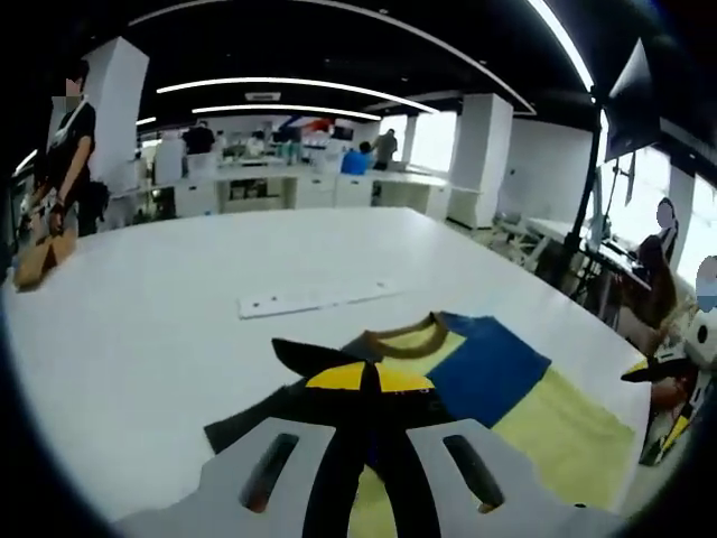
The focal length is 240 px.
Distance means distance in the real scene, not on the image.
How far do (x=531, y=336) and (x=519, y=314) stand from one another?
7.0cm

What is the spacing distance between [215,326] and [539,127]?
549.3 centimetres

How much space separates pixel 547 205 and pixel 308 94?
6.033 meters

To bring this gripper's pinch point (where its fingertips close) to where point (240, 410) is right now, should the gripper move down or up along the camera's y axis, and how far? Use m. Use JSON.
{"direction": "down", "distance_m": 0.101}

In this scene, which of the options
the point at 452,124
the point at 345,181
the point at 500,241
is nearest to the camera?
the point at 345,181

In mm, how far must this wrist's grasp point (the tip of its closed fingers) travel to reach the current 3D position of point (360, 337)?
194

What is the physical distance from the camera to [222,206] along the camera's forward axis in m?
2.214

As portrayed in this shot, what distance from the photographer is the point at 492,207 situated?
3.901m

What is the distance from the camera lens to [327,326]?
0.330 meters

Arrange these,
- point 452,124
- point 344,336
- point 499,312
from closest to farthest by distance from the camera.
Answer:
point 344,336
point 499,312
point 452,124

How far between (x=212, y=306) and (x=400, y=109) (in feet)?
22.055

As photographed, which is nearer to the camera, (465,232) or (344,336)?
(344,336)

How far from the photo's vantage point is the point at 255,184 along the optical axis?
13.495 feet

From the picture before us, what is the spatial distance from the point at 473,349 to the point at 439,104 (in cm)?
587.8

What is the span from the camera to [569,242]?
59.1 centimetres

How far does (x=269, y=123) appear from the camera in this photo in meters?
4.789

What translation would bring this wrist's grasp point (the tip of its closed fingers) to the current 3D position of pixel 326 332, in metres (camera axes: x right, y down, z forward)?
(-0.056, 0.045, 0.195)

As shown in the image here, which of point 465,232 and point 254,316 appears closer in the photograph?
point 254,316

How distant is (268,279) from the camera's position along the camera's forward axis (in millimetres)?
417

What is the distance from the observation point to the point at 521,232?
2483mm

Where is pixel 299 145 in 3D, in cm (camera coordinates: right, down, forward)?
(-160.8, -275.9, 488.6)

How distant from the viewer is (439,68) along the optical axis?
9.541ft

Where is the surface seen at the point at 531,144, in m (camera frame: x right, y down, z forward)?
(3.271, -2.407, 3.502)

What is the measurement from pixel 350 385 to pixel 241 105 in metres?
6.597

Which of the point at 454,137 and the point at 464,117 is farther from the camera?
the point at 454,137

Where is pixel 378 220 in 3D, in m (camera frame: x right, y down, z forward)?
(0.034, -0.158, 0.851)

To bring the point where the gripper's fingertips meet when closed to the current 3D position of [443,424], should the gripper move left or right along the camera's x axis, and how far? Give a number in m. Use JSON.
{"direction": "right", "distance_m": 0.026}
